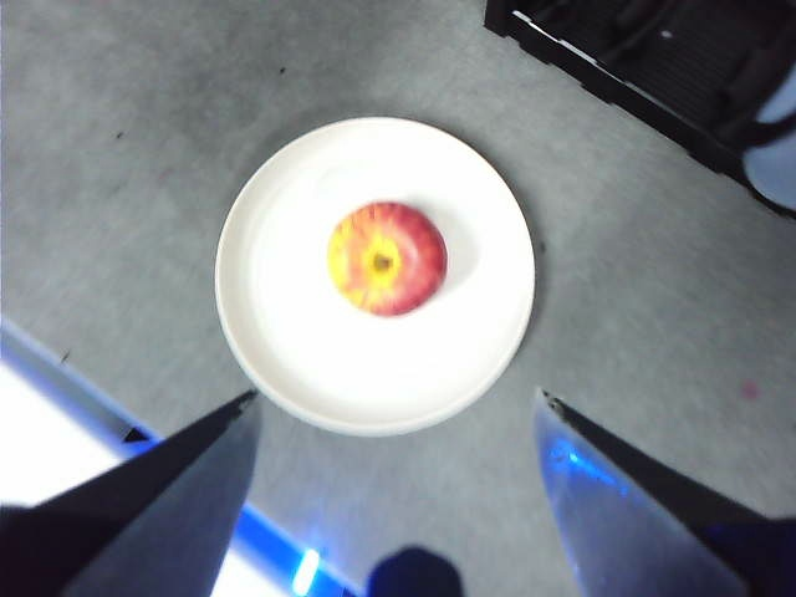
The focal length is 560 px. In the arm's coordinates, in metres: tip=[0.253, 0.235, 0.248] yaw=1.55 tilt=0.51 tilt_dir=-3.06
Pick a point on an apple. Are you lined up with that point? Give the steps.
Apple: at (388, 255)
Where the gripper would land: (423, 384)
Error right in the picture: about -0.020 m
Error up in the picture: about 0.074 m
Picture right, in the arm's axes = (cos(yaw), sin(yaw)) = (cos(1.55), sin(1.55)) = (0.021, 1.000)
Picture up, in the arm's axes = (-sin(yaw), cos(yaw)) = (-1.000, 0.021)
Move = error right * picture right + error up * picture up = -0.020 * (0.021, 1.000) + 0.074 * (-1.000, 0.021) = (-0.074, -0.018) m
Goal = tip + move = (0.253, 0.235) + (-0.074, -0.018) = (0.179, 0.217) m
Distance to move = sqrt((-0.074)^2 + (-0.018)^2) = 0.076 m
Lined up (within 0.02 m)? 0.076 >= 0.02, so no
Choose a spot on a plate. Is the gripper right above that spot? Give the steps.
Plate: at (355, 372)
Where the gripper would land: (423, 384)
Error right in the picture: about -0.044 m
Error up in the picture: about 0.007 m
Picture right, in the arm's axes = (cos(yaw), sin(yaw)) = (cos(1.55), sin(1.55)) = (0.021, 1.000)
Picture up, in the arm's axes = (-sin(yaw), cos(yaw)) = (-1.000, 0.021)
Move = error right * picture right + error up * picture up = -0.044 * (0.021, 1.000) + 0.007 * (-1.000, 0.021) = (-0.008, -0.044) m
Goal = tip + move = (0.253, 0.235) + (-0.008, -0.044) = (0.245, 0.191) m
Distance to move = sqrt((-0.008)^2 + (-0.044)^2) = 0.045 m
Lined up (within 0.02 m)? 0.045 >= 0.02, so no
